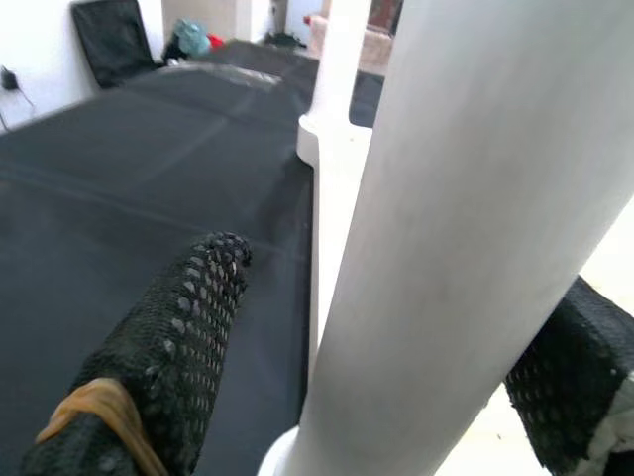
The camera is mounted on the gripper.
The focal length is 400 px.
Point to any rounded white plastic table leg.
(467, 248)

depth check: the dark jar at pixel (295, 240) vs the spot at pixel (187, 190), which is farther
This image doesn't seem to have a dark jar in it.

